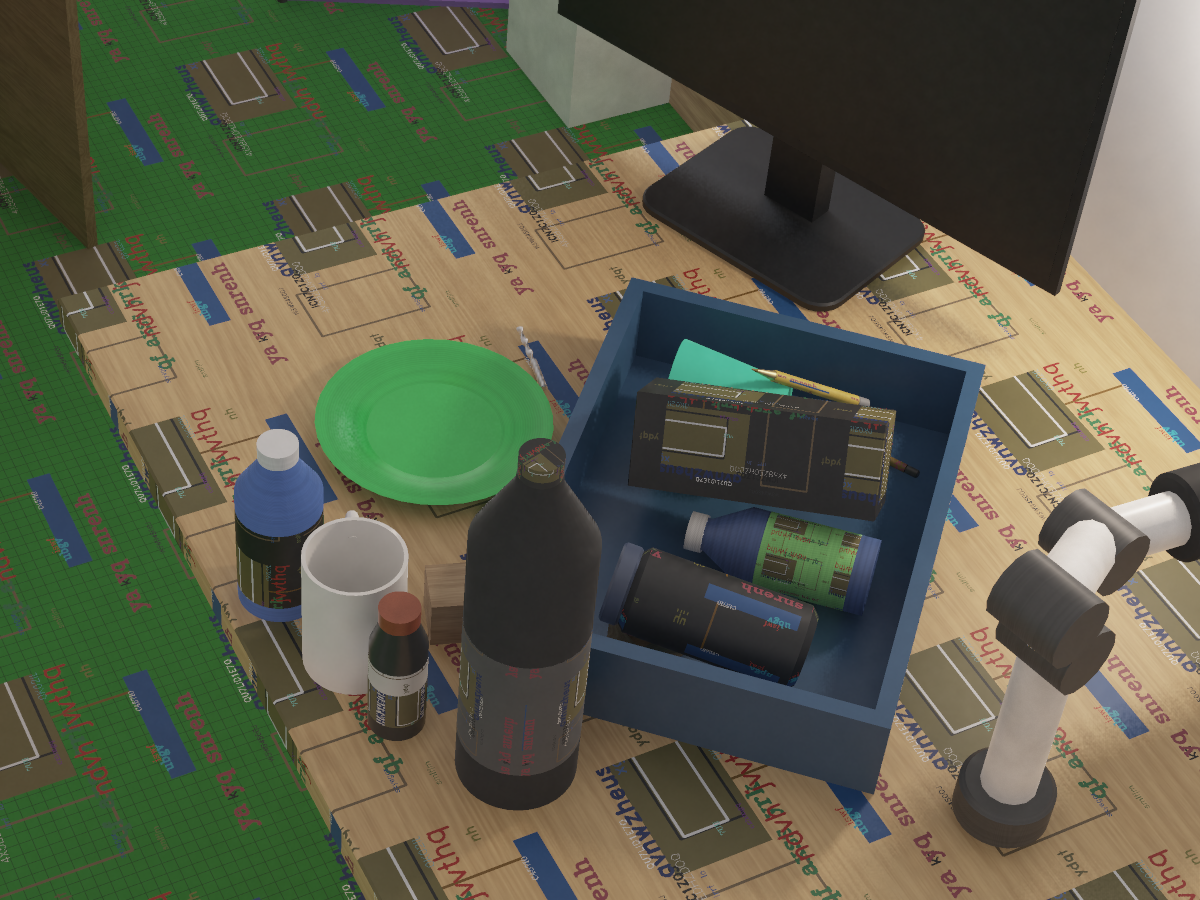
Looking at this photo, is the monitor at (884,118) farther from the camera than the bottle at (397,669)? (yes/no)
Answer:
yes
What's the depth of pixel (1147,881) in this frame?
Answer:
1.72 m
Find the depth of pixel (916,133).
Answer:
2.04 m
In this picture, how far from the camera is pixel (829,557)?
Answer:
1.83 m
